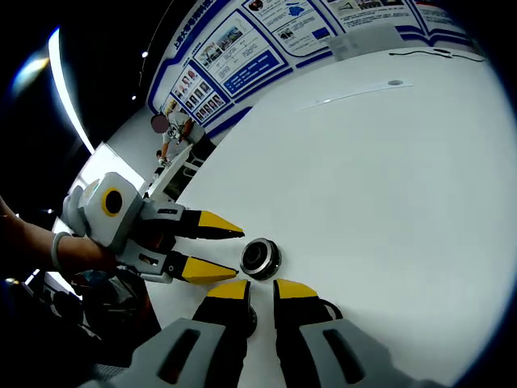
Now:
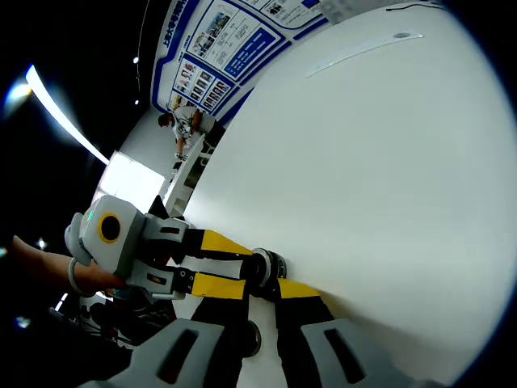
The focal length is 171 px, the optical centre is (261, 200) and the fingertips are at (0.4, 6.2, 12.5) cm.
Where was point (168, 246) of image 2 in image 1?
[165, 225]
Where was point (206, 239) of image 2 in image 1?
[203, 218]
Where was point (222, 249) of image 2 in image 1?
[217, 226]
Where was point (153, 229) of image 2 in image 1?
[151, 211]
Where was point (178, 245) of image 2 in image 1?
[176, 223]
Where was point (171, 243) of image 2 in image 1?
[169, 222]
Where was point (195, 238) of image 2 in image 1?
[192, 218]
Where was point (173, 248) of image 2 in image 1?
[169, 228]
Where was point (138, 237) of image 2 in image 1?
[135, 216]
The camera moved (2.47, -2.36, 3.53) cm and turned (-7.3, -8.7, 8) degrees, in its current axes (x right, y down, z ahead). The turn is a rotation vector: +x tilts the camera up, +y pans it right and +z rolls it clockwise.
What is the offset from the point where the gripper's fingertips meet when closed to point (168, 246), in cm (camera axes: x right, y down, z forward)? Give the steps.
In image 1: (165, 225)
Lens distortion: too large to triangulate
Depth: about 15.2 cm
Right of the camera: about -9.5 cm
Down from the camera: about 4.7 cm
Offset = (right, down, depth) - fingertips = (-9.5, 4.7, 15.2) - (0.4, 6.2, 12.5) = (-9.9, -1.5, 2.7) cm
Between the fingers? no
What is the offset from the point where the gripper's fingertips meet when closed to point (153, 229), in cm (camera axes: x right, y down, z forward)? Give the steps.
In image 1: (151, 211)
Lens distortion: too large to triangulate
Depth: about 15.1 cm
Right of the camera: about -11.2 cm
Down from the camera: about 3.1 cm
Offset = (right, down, depth) - fingertips = (-11.2, 3.1, 15.1) - (0.4, 6.2, 12.5) = (-11.6, -3.1, 2.6) cm
Between the fingers? no
